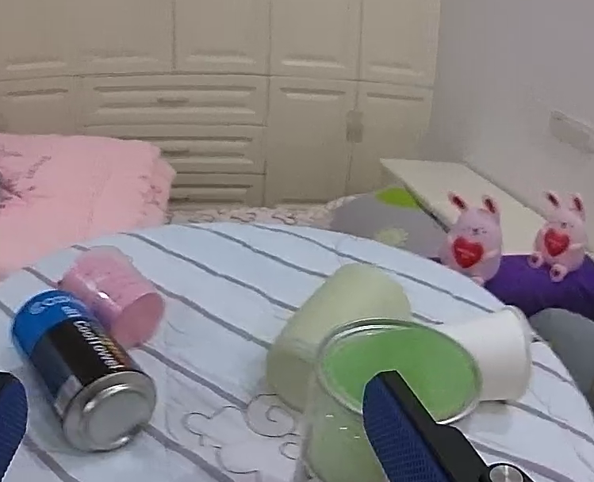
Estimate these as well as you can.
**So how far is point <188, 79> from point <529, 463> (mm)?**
1914 mm

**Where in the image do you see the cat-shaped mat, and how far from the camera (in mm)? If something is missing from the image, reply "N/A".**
N/A

